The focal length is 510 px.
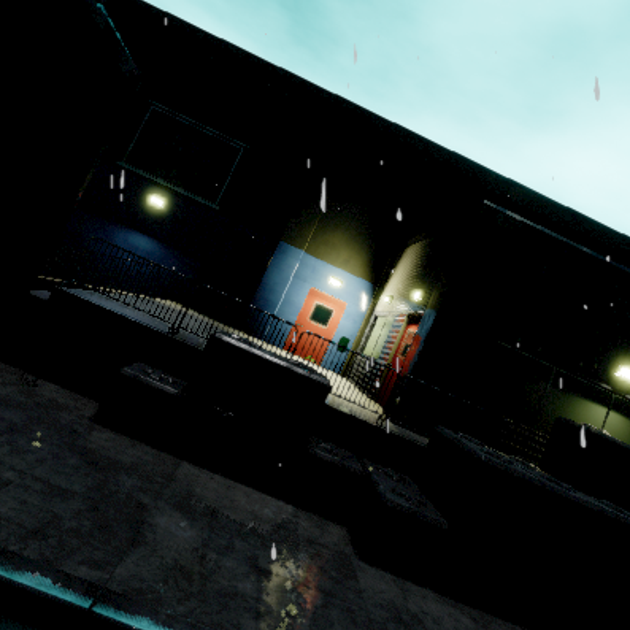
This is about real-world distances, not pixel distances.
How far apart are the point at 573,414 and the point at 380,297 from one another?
8571 mm

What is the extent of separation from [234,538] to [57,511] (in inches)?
74.0

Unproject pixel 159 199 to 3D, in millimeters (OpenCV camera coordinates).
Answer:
(-5433, -4160, 17909)

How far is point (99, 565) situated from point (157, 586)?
504 mm

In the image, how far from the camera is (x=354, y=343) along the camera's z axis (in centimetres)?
1849

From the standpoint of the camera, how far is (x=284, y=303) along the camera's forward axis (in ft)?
60.6

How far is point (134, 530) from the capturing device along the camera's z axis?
520 centimetres

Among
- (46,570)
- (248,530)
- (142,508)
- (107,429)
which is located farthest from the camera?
(107,429)

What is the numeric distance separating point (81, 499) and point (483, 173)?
17.1 meters

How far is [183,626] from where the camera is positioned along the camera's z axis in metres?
4.13

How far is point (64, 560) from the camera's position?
431 cm

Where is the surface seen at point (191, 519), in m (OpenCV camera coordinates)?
(-1.34, 2.22, 5.94)

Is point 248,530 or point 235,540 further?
point 248,530

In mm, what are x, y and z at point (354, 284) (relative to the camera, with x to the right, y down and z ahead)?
(1530, -1178, 18659)

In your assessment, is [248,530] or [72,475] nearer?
[72,475]

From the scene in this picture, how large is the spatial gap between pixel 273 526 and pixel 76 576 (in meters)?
2.98

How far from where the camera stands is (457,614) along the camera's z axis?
21.4ft

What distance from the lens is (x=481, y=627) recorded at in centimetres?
648

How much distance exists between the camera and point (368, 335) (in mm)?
17976

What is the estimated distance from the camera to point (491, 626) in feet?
21.8

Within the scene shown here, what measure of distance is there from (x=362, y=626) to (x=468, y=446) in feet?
10.0

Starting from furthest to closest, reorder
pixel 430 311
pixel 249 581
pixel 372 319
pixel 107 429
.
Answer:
pixel 372 319
pixel 430 311
pixel 107 429
pixel 249 581

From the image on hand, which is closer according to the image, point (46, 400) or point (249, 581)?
point (249, 581)
